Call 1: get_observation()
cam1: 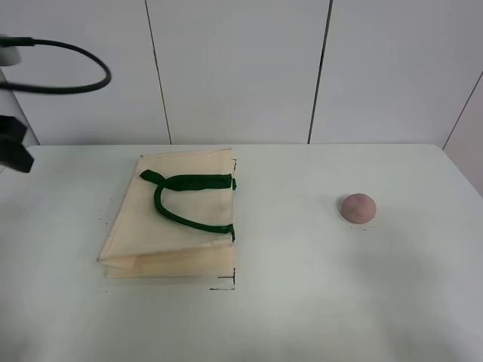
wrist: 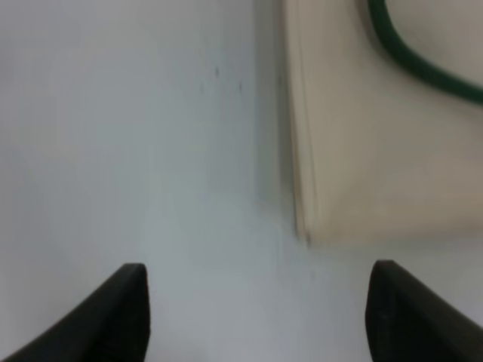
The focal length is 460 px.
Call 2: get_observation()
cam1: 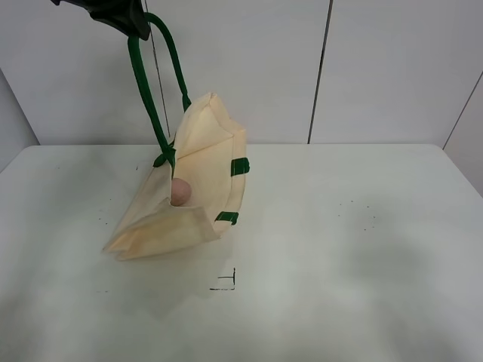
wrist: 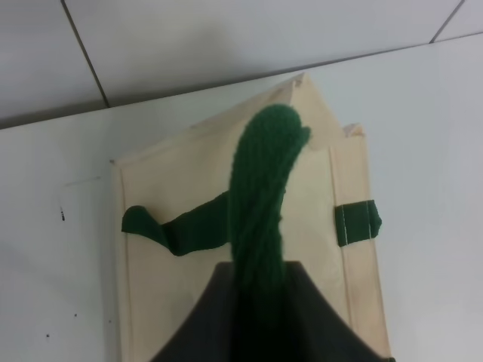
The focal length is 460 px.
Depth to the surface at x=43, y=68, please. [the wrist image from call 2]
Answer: I'd estimate 48.2 centimetres.
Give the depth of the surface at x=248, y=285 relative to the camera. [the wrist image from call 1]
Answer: Close to 39.4 centimetres.
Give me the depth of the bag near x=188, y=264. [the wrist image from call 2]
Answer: 46.6 centimetres or so.
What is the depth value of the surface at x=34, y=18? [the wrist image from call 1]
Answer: Looks like 41.2 centimetres.
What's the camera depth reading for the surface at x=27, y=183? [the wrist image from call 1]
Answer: Somewhere near 40.3 centimetres.
